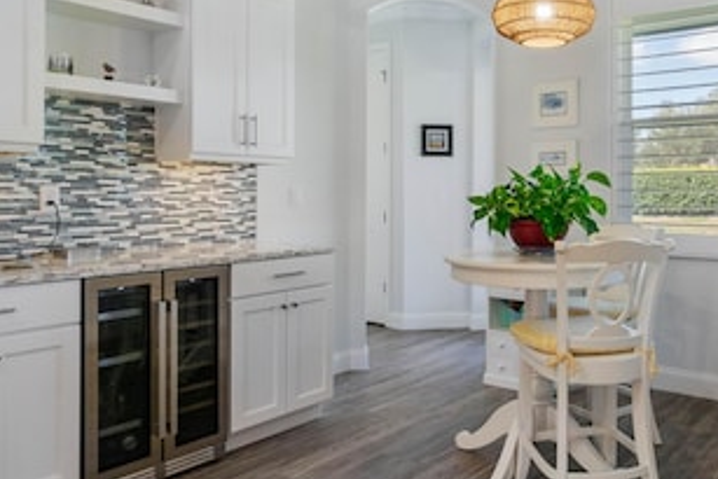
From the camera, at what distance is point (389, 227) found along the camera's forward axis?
6.03 metres

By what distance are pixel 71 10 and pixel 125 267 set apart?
1.19 meters

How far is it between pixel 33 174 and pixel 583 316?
2.39 meters

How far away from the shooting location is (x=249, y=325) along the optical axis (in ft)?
10.6

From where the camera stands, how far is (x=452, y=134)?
5.85m

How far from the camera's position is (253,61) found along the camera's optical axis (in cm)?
353

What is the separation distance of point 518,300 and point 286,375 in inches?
58.2

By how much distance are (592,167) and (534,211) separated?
1.61 m

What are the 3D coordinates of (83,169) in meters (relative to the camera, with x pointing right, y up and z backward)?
(-1.19, 0.33, -3.25)

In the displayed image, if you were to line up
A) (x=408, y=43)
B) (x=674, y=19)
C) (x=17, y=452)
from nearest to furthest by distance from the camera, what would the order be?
(x=17, y=452) < (x=674, y=19) < (x=408, y=43)

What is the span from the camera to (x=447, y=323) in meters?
5.86

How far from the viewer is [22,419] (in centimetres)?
257

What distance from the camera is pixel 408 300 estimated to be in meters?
5.90

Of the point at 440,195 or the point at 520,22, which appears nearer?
the point at 520,22

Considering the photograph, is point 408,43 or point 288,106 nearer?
point 288,106

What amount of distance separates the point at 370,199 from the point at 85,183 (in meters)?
3.14

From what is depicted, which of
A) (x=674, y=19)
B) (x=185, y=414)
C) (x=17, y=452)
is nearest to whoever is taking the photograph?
(x=17, y=452)

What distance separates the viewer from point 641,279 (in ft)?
7.89

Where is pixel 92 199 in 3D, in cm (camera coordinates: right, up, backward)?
(-116, 19, -329)

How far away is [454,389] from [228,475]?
153cm

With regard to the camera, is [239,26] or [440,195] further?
[440,195]

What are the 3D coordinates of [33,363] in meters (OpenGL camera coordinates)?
(-1.08, -0.41, -2.58)

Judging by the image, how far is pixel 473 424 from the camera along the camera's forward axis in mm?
3448
